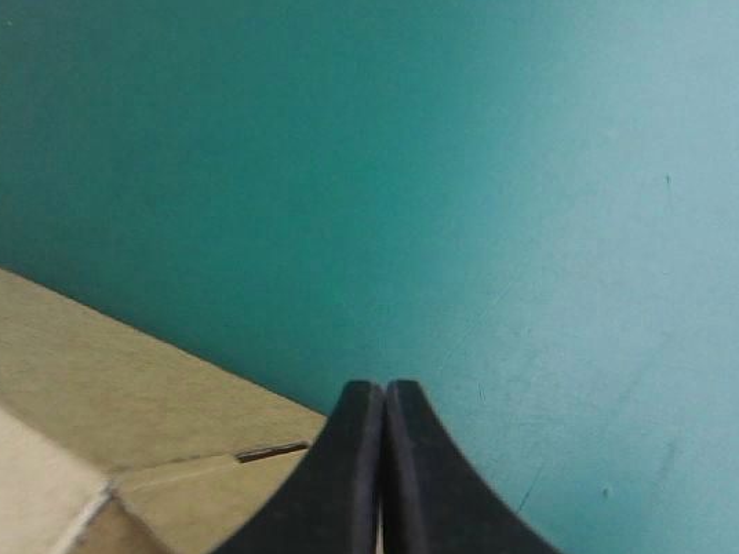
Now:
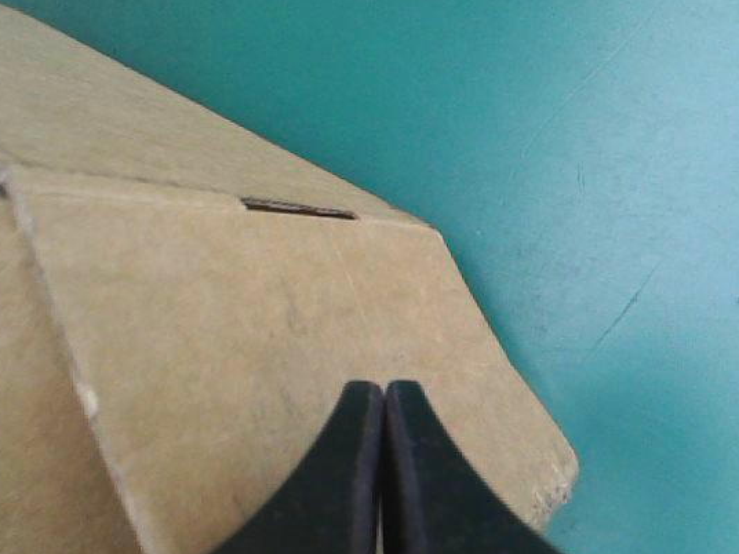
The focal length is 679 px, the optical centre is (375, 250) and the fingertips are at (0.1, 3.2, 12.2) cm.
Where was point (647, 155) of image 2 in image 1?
[528, 376]
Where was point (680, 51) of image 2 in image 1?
[545, 298]
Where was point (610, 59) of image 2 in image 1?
[496, 302]
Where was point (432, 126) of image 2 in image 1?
[366, 349]
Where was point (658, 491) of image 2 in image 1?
out of view
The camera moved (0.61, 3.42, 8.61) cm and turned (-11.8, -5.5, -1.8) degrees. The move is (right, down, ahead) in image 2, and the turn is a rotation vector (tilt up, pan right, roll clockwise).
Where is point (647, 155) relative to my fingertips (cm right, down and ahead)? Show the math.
Same point in image 1: (528, 376)
Lens distortion: small
Without the rotation = (528, 376) rotated by (11.8, 5.5, 1.8) degrees = (593, 242)
Shift in y = 242 - 155 = 87 px
Pixels from centre = 242 - 250 = -8 px
Depth = (focal length × move down - pixels from centre × move ahead) / shift = (679 × 3.42 - (-8) × 8.61) / 87 = (2322.18 - (-68.88)) / 87 = 2391.06 / 87 = 27.5 cm
Right of the camera = (x - centre x) × depth / focal length = (647 - 375) × 27.5 / 679 = 11.0 cm
Down from the camera = (y - centre y) × depth / focal length = (155 - 250) × 27.5 / 679 = -3.8 cm
Offset = (right, down, depth) - fingertips = (11.0, -3.8, 27.5) - (0.1, 3.2, 12.2) = (10.9, -7.0, 15.3) cm
Is that point where the fingertips would close? no
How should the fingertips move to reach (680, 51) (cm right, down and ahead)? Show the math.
Same point in image 1: (545, 298)
Lens distortion: small
Without the rotation = (545, 298) rotated by (11.8, 5.5, 1.8) degrees = (618, 163)
Shift in y = 163 - 51 = 112 px
Pixels from centre = 163 - 250 = -87 px
Depth = (focal length × move down - pixels from centre × move ahead) / shift = (679 × 3.42 - (-87) × 8.61) / 112 = (2322.18 - (-749.07)) / 112 = 3071.25 / 112 = 27.4 cm
Right of the camera ≈ 12.2 cm
Down from the camera ≈ -7.9 cm
Offset = (right, down, depth) - fingertips = (12.2, -7.9, 27.4) - (0.1, 3.2, 12.2) = (12.1, -11.1, 15.2) cm
Is that point where the fingertips would close? no
